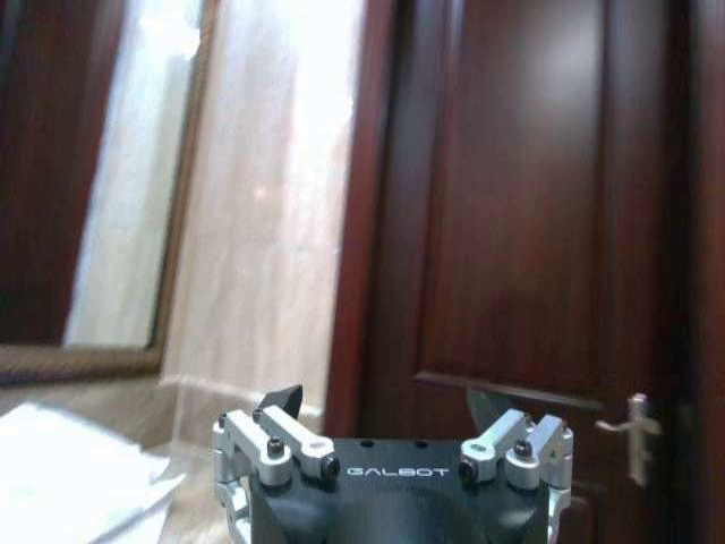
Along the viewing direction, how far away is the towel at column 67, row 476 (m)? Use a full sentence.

The towel at column 67, row 476 sits 0.529 m from the camera.

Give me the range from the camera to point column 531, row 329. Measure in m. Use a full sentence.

By my estimate, point column 531, row 329 is 0.886 m from the camera.

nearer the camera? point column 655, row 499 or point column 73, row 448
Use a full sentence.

Looking at point column 655, row 499 and point column 73, row 448, the camera sits closer to point column 73, row 448.

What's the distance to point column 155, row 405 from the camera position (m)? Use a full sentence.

Point column 155, row 405 sits 0.852 m from the camera.

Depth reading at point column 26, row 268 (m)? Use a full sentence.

The picture puts point column 26, row 268 at a depth of 1.123 m.

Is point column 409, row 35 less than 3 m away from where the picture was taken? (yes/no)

Yes

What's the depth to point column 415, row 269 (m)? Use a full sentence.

The camera sees point column 415, row 269 at a depth of 0.961 m.

